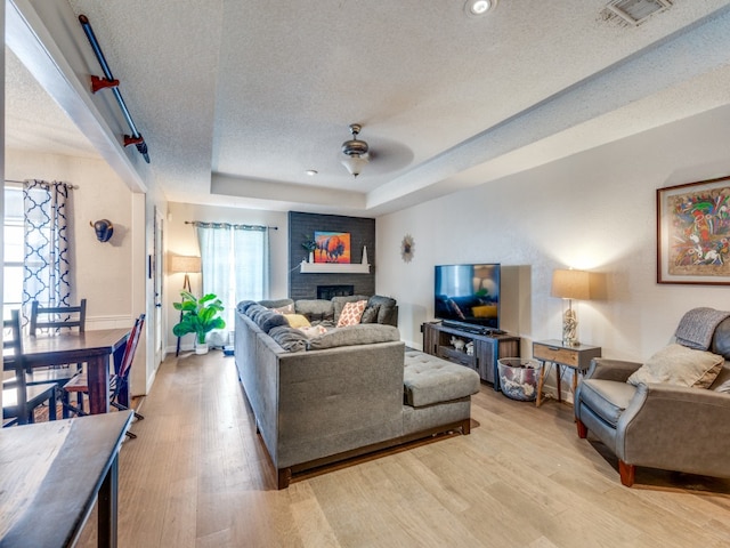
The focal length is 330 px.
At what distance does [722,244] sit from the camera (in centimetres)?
239

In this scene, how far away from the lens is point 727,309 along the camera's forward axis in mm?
2359

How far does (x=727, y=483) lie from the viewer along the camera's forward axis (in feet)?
6.70

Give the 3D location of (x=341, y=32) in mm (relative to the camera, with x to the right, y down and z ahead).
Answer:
(-137, -1417, 1942)

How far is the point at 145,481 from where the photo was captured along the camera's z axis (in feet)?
6.72

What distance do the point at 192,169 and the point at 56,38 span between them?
240 centimetres

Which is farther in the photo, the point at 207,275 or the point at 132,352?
the point at 207,275

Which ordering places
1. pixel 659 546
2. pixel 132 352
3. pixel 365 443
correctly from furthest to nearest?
pixel 132 352
pixel 365 443
pixel 659 546

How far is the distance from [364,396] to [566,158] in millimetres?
3123

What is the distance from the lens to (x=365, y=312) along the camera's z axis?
17.2 feet

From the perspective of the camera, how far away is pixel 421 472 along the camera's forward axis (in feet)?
7.09

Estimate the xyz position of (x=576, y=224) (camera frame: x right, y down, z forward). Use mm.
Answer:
(2132, -500, 3332)

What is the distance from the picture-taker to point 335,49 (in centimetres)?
209

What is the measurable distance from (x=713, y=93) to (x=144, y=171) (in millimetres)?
4714

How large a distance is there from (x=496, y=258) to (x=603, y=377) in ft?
6.22

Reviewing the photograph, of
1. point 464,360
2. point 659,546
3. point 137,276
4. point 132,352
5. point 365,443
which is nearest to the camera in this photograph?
point 659,546

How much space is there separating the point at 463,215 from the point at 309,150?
89.5 inches

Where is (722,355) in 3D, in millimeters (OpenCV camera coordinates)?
(2313, 528, 2139)

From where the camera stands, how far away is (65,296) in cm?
335

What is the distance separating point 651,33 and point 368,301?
14.3ft

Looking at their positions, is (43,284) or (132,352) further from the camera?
(43,284)

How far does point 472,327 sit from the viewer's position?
4098 mm
